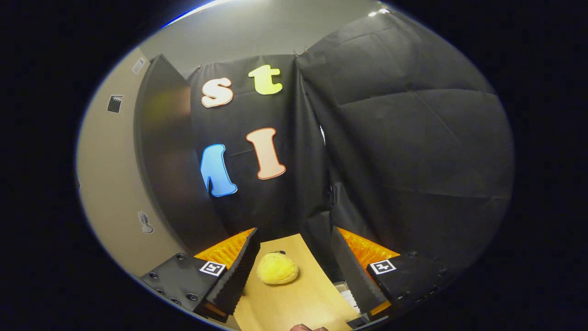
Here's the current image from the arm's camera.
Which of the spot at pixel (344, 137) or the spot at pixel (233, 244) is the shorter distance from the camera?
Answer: Should be the spot at pixel (233, 244).
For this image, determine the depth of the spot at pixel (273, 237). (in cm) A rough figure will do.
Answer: The spot at pixel (273, 237) sits about 86 cm away.
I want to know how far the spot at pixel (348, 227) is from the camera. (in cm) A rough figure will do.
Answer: The spot at pixel (348, 227) sits about 68 cm away.
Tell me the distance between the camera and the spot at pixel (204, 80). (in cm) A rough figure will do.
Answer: Depth: 61 cm.
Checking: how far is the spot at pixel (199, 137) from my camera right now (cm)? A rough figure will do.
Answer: 65 cm or so.
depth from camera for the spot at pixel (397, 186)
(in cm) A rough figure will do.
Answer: Approximately 43 cm.
